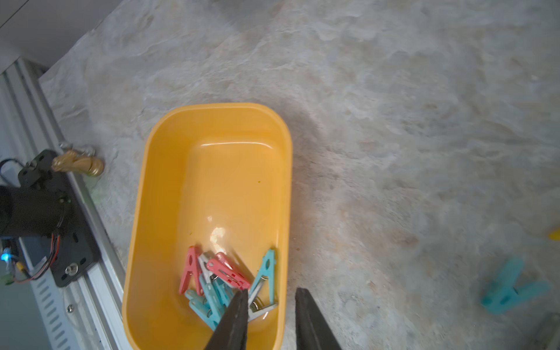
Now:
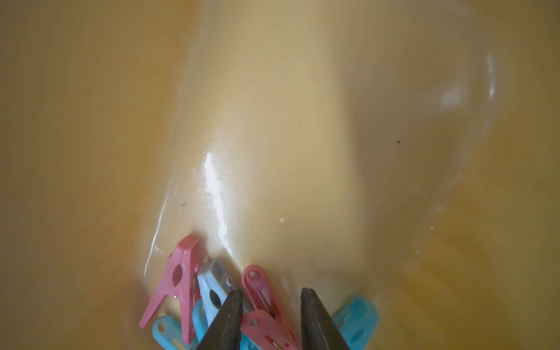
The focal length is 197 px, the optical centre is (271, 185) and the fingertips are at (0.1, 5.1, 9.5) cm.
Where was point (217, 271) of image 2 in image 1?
[207, 255]
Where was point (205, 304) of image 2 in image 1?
[203, 270]
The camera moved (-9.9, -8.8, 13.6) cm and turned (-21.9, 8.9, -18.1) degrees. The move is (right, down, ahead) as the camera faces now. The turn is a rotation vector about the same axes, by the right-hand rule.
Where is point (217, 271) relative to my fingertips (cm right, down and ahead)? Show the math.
Same point in image 1: (207, 255)
Lens distortion: small
Without the rotation = (207, 255) rotated by (21.9, -8.9, 18.1) degrees = (167, 151)
Shift in y = 151 - 271 = -120 px
Pixels from centre = 151 - 185 = -34 px
Depth = (focal length * move down - pixels from centre * move ahead) / shift = (197 * (-8.8) - (-34) * 13.6) / (-120) = (-1733.6 - (-462.4)) / (-120) = -1271.2 / (-120) = 10.6 cm
Right of the camera: about -2.9 cm
Down from the camera: about 4.3 cm
From the fingertips = (right, down, depth) - fingertips = (-2.9, 4.3, 10.6) - (0.1, 5.1, 9.5) = (-3.0, -0.8, 1.1) cm
Would closing now pinch that exact spot? maybe
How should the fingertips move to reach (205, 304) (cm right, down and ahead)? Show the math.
Same point in image 1: (203, 270)
Lens distortion: small
Without the rotation = (203, 270) rotated by (21.9, -8.9, 18.1) degrees = (161, 164)
Shift in y = 164 - 304 = -140 px
Pixels from centre = 164 - 185 = -21 px
Depth = (focal length * move down - pixels from centre * move ahead) / shift = (197 * (-8.8) - (-21) * 13.6) / (-140) = (-1733.6 - (-285.6)) / (-140) = -1448 / (-140) = 10.3 cm
Right of the camera: about -3.4 cm
Down from the camera: about 5.8 cm
From the fingertips = (right, down, depth) - fingertips = (-3.4, 5.8, 10.3) - (0.1, 5.1, 9.5) = (-3.5, 0.7, 0.8) cm
Would closing now pinch that exact spot? maybe
